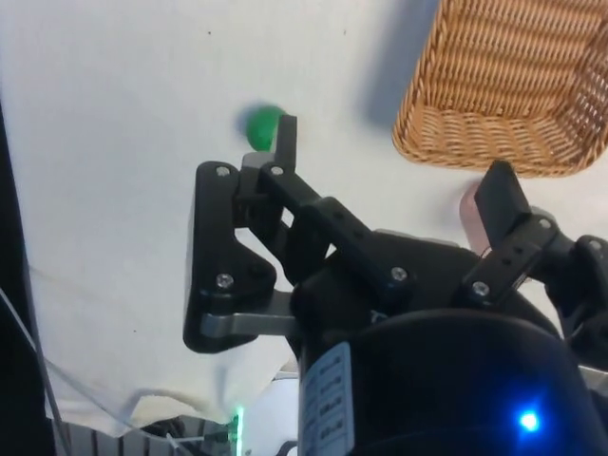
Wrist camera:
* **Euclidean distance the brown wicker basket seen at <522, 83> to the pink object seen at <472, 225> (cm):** 14.2
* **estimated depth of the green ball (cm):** 51.1
